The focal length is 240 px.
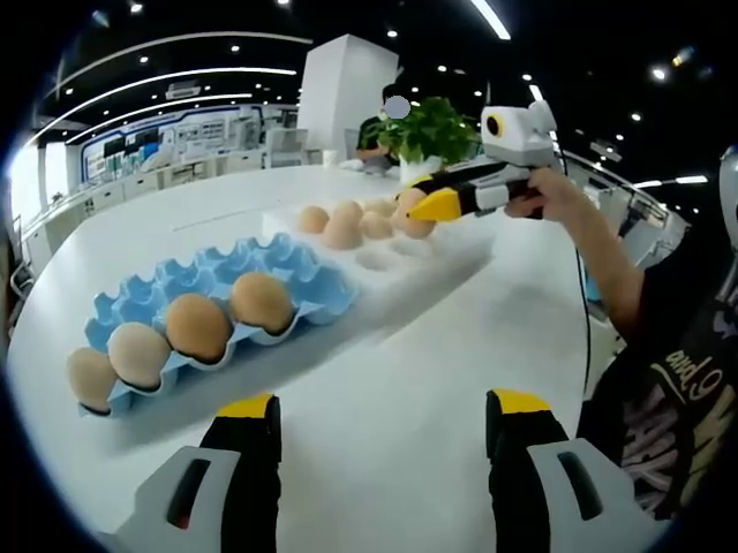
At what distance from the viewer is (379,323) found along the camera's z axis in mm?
200

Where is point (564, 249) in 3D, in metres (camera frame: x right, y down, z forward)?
(0.471, -0.080, 0.478)

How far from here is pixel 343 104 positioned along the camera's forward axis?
8.303 ft

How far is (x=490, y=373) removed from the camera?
162 millimetres

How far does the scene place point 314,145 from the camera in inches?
114.27

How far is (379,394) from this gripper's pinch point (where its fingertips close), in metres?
0.03

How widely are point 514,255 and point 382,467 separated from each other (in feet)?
1.28

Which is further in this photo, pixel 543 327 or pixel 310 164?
pixel 310 164

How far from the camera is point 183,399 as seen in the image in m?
0.11

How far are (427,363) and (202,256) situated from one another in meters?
0.22

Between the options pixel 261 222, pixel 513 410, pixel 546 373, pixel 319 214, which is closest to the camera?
pixel 513 410

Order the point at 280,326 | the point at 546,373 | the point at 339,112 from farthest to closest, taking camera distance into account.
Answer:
the point at 339,112 > the point at 546,373 > the point at 280,326

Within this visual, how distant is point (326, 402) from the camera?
0.13 m

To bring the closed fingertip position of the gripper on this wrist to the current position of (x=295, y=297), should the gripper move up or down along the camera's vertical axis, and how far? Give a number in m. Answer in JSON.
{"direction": "up", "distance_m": 0.038}

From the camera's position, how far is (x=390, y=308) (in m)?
0.20

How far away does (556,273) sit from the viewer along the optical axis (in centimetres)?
34.1

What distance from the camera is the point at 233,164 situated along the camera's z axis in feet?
6.85

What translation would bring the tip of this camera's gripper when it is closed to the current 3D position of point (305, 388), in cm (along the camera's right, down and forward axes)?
(-4.3, 1.7, 1.4)

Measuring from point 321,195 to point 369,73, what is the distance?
331.6cm

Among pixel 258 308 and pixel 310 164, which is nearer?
pixel 258 308

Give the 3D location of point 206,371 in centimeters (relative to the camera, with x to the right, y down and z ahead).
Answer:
(-11.7, 6.2, 13.0)

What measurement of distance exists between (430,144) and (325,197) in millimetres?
381

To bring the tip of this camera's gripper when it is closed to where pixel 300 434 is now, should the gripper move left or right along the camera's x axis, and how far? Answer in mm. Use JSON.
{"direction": "left", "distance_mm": 40}

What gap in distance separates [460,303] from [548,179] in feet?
0.55

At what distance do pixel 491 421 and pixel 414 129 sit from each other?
753mm

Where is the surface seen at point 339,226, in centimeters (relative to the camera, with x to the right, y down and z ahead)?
(-3.7, -5.4, 23.5)

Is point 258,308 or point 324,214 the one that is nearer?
point 258,308
